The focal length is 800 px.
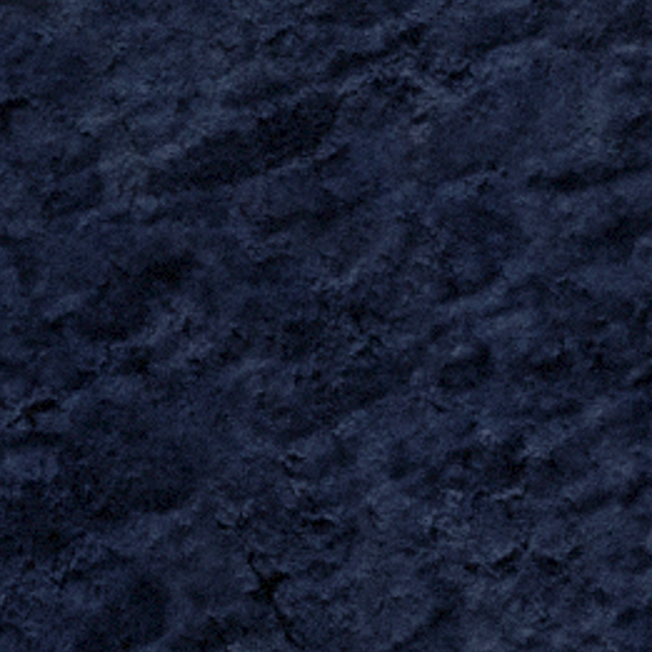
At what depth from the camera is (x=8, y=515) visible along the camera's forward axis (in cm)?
178

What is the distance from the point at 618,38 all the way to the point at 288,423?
1261 millimetres

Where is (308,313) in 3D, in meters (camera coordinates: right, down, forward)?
(-0.06, -0.01, 2.03)

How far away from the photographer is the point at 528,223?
2.17 meters

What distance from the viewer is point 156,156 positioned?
6.88 ft

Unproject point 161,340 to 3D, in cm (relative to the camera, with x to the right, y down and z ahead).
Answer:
(-41, 4, 196)

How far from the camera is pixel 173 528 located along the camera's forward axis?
5.99 feet

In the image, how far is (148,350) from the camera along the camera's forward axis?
6.38 ft

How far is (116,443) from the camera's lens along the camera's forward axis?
6.13 ft

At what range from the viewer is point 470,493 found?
6.39ft

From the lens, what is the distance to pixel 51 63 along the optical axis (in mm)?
2131

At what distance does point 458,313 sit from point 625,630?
0.85m

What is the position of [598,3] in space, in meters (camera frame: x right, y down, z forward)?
(0.64, -0.75, 2.36)

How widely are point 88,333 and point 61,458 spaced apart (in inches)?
12.4

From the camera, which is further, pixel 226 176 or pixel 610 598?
pixel 226 176

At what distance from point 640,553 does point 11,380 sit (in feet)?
5.12

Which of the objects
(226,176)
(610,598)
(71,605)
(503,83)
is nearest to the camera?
(71,605)

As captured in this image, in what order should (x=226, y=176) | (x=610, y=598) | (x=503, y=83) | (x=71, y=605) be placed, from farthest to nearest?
(x=503, y=83) → (x=226, y=176) → (x=610, y=598) → (x=71, y=605)

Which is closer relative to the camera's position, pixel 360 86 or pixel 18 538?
pixel 18 538

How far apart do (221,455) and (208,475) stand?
6 centimetres

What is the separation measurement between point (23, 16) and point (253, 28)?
1.91 feet

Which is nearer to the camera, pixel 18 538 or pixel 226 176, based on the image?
pixel 18 538

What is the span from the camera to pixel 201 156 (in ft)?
6.92
